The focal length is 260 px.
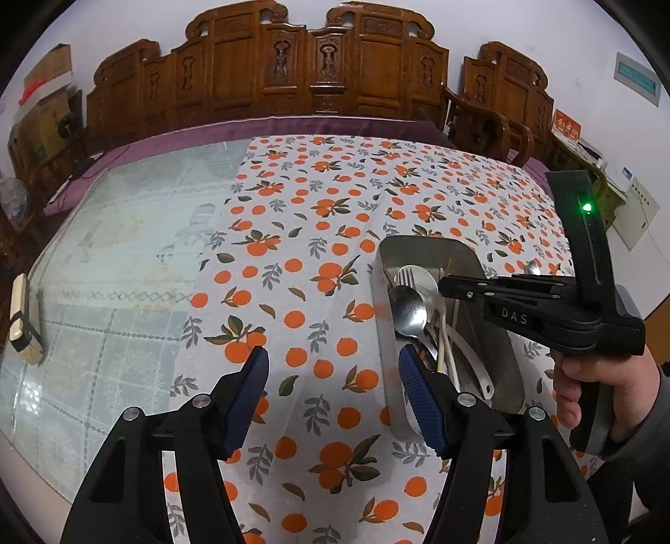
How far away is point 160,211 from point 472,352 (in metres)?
0.524

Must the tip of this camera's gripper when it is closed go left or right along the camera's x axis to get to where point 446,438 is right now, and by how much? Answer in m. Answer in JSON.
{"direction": "right", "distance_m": 0.033}

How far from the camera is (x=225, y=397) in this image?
0.259 ft

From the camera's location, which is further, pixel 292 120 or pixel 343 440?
pixel 292 120

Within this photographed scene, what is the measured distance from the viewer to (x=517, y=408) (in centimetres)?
17.1

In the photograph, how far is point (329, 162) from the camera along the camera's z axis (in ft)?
1.581

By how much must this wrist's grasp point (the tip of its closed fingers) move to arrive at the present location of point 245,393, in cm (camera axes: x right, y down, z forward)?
(-3.3, 0.6, -4.4)

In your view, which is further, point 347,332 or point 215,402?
point 347,332

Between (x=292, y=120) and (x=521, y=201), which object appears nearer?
(x=521, y=201)

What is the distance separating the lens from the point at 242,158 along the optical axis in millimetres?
486

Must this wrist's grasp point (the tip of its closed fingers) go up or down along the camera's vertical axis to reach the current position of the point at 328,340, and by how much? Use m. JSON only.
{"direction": "down", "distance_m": 0.022}

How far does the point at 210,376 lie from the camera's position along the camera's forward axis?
0.222 m

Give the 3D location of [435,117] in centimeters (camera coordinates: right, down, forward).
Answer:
(51.2, -85.4, 103.7)

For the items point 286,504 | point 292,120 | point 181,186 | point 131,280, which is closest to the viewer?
point 286,504

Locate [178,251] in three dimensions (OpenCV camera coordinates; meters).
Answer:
(-0.228, -0.049, 0.325)

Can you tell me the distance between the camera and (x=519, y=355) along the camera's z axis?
0.250 m

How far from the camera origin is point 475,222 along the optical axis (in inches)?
15.71

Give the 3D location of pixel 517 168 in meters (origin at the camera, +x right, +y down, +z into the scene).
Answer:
(0.598, -0.380, 0.623)

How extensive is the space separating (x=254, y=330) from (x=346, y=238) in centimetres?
17.4

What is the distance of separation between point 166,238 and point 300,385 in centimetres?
30.8

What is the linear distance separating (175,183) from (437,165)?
587 mm

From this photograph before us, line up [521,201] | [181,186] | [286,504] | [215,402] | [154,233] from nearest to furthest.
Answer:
[215,402]
[286,504]
[154,233]
[181,186]
[521,201]

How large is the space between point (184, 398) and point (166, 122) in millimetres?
1435

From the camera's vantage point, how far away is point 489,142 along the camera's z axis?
699 mm

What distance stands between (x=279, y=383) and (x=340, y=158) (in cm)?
45.2

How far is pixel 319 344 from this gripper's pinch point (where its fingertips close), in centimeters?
12.6

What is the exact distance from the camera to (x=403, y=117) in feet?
3.436
